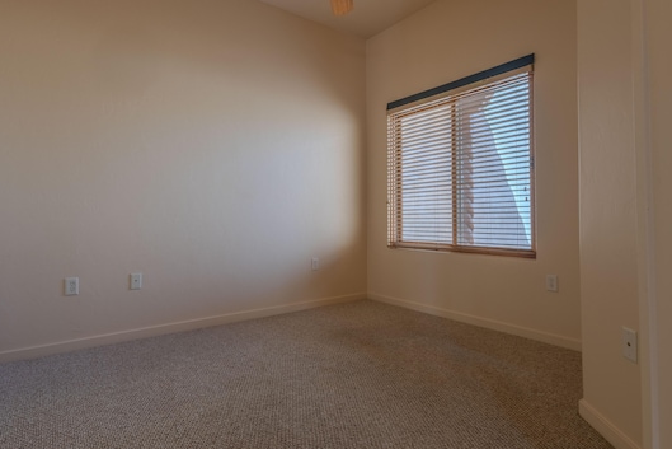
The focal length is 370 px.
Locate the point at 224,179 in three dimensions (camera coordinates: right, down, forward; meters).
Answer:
(-0.96, -0.38, 3.11)

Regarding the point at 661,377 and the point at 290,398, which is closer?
the point at 661,377

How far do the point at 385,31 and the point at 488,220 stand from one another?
2234 mm

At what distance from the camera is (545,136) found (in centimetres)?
271

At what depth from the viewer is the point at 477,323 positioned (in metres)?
3.16

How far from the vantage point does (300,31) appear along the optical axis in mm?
3578

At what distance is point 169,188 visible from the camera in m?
2.82

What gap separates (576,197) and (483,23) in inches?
61.7

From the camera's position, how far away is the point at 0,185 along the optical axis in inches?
85.1

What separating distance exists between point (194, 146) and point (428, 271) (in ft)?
7.63

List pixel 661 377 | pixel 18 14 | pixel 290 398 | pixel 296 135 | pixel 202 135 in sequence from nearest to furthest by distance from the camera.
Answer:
pixel 661 377 → pixel 290 398 → pixel 18 14 → pixel 202 135 → pixel 296 135

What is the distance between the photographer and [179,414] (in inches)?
65.5

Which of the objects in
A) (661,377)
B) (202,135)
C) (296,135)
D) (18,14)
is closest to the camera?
(661,377)

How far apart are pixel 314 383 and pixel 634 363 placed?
1363 millimetres

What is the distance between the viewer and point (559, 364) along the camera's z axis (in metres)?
2.34

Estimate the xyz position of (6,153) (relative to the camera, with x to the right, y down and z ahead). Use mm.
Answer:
(-2038, -441, 2177)

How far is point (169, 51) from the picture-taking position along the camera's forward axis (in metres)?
2.80

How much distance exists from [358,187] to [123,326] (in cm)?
253

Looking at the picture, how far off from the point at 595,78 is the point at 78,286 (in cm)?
312

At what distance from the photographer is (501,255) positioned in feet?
9.87

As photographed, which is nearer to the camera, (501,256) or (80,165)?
(80,165)

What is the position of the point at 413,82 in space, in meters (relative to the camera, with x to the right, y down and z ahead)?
(0.74, -1.37, 3.60)

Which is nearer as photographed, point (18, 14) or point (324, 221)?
point (18, 14)
